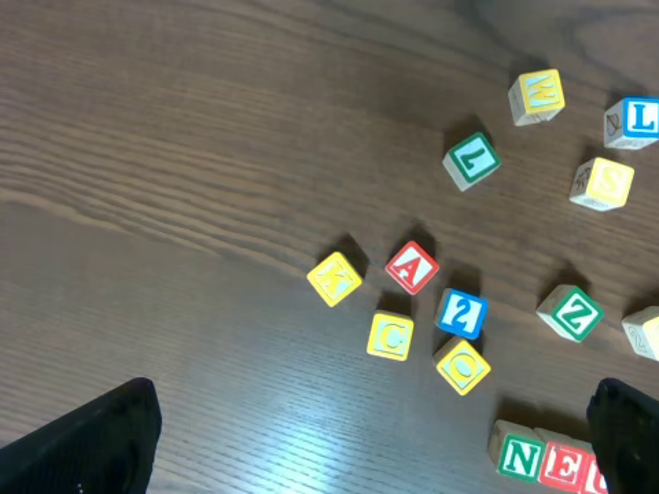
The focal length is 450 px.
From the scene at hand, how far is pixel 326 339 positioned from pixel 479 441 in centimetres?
14.4

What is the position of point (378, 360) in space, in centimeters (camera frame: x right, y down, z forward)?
(3.9, 8.9, 35.1)

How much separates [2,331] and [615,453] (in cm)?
44.5

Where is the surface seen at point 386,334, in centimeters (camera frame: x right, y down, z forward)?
(4.2, 6.3, 32.1)

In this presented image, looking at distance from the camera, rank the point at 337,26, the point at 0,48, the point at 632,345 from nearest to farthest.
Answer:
the point at 632,345 < the point at 337,26 < the point at 0,48

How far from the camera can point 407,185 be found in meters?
0.356

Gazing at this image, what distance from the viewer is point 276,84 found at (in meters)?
0.373

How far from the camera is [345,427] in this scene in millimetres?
351

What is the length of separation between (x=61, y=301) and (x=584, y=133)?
0.447m

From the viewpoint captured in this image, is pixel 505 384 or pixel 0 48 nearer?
pixel 505 384

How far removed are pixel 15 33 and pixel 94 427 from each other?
0.448m

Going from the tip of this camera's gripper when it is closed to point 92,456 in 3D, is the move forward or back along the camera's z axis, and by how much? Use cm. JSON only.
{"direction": "back", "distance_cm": 1.7}

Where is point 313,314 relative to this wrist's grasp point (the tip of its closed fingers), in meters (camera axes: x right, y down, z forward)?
(-0.020, 0.020, 0.264)

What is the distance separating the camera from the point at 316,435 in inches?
13.90

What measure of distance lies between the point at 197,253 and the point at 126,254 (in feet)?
0.191

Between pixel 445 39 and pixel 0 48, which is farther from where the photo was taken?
pixel 0 48

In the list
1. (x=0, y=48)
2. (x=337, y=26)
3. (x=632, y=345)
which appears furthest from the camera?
(x=0, y=48)

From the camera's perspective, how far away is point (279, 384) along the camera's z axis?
35.9cm

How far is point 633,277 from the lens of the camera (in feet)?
1.085

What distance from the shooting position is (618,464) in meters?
0.081

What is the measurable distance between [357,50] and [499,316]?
245mm

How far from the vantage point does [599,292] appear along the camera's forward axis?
1.094 ft

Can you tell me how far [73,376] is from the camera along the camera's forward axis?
378mm

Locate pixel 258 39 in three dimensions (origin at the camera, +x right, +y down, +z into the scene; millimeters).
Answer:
(-58, -173, 377)

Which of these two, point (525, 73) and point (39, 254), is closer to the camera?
point (525, 73)

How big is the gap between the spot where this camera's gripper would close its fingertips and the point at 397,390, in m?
0.269

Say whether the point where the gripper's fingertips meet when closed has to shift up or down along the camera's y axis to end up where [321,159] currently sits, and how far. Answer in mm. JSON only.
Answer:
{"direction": "up", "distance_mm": 105}
